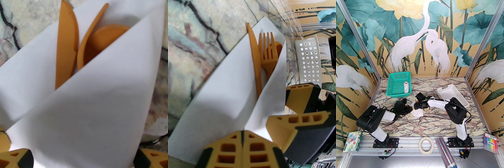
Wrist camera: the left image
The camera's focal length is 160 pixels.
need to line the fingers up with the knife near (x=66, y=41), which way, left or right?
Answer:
left
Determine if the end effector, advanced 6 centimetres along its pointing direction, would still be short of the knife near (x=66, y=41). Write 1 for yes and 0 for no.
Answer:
0
